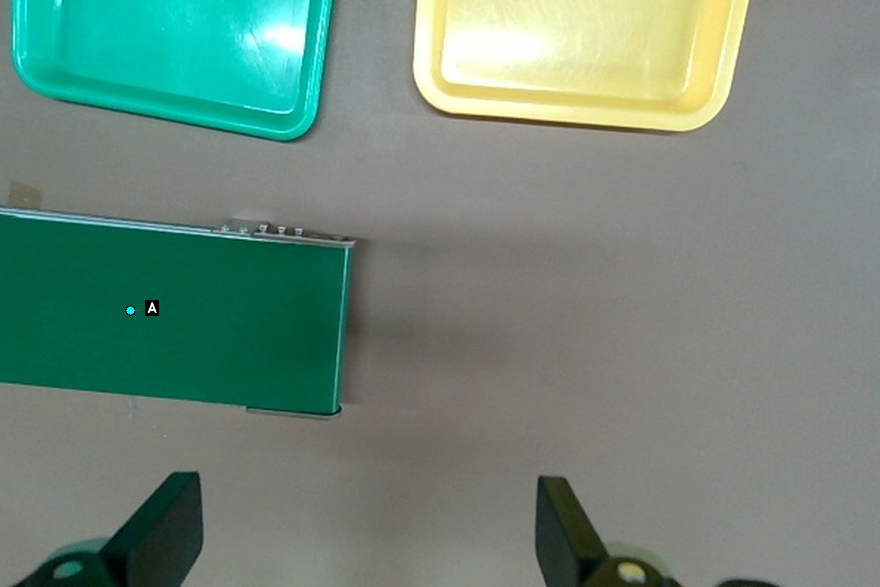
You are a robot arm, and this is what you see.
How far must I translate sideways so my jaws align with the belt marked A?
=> Left 221mm
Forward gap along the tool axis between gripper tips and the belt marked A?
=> Roughly 314mm
